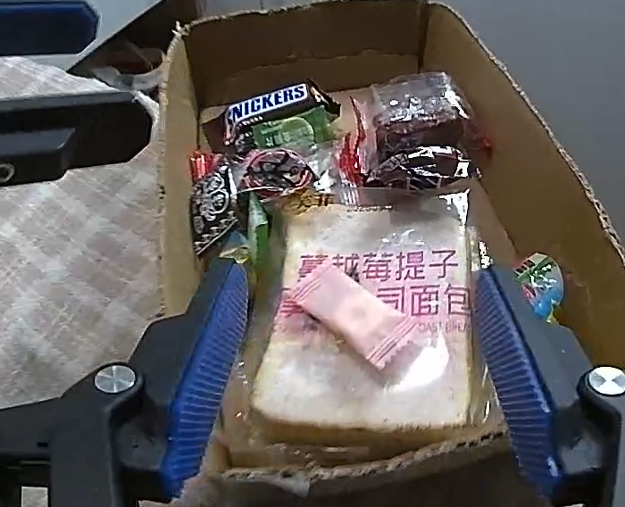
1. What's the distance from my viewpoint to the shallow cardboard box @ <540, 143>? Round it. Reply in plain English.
Seen from the camera, the shallow cardboard box @ <540, 143> lies at a depth of 24cm.
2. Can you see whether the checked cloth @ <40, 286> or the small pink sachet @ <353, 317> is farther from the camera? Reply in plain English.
Of the checked cloth @ <40, 286> and the small pink sachet @ <353, 317>, the more distant from the viewpoint is the checked cloth.
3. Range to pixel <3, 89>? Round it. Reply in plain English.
The range from the camera to pixel <3, 89> is 37cm.
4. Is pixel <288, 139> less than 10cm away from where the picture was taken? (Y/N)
N
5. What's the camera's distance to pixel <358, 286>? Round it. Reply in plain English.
The estimated depth of pixel <358, 286> from the camera is 21cm.
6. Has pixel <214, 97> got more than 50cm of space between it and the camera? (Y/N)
N
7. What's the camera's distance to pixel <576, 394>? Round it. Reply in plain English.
Pixel <576, 394> sits 8cm from the camera.
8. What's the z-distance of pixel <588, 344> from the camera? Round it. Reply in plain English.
The z-distance from the camera to pixel <588, 344> is 21cm.
